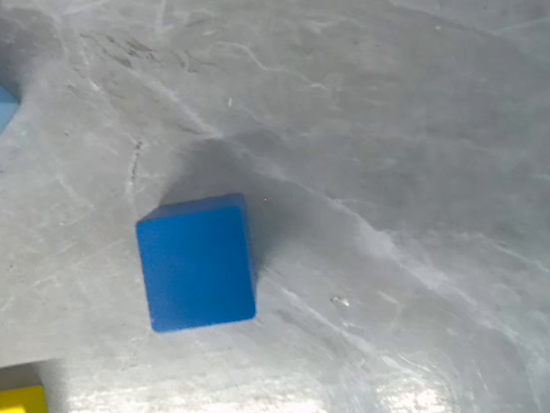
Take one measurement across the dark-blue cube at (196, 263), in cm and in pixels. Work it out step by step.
Actual span: about 3.0 cm
Edges: (142, 272), (250, 255)
Span in pixels = sqrt((250 - 142)^2 + (272 - 255)^2) = 109 px
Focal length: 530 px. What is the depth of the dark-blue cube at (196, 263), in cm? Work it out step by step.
Depth = focal length * actual span / span in pixels = 530 * 3.0 / 109 = 14.6 cm
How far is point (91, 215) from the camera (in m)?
0.178
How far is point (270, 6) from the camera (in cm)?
17.0
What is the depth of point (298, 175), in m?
0.171
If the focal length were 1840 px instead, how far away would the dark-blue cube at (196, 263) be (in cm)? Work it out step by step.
Depth = focal length * actual span / span in pixels = 1840 * 3.0 / 109 = 50.6 cm
